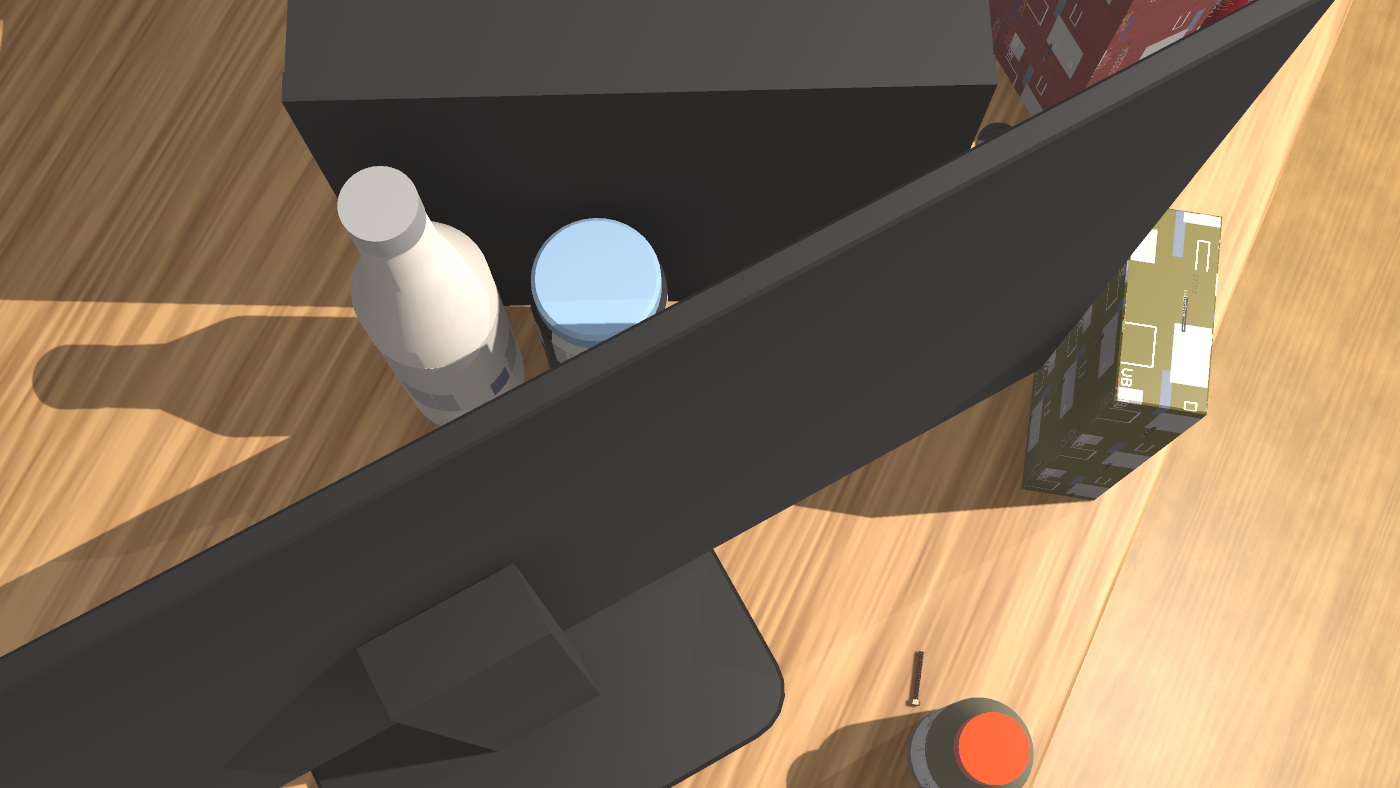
Along the viewing direction, how far away is the bolt near (917, 680)?
Options: 158.9 centimetres | 74.4 centimetres
74.4 centimetres
the depth at the box near (1129, 365)?
Options: 95.1 centimetres | 149.2 centimetres | 60.6 centimetres
60.6 centimetres
Not the pixel distance, the real one: how far is the bottle near (426, 298) from the bolt near (917, 680)?
Options: 30.8 centimetres | 14.4 centimetres
30.8 centimetres
